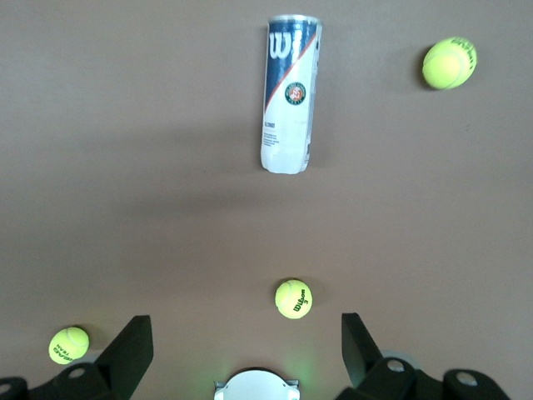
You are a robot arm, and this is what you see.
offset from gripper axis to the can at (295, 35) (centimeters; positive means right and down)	5, -24
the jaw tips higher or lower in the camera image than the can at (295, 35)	lower
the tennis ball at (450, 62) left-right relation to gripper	right
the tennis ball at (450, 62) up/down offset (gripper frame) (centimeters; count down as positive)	-22
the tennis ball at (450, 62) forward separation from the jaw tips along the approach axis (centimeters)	29
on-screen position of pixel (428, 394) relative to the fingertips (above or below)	below
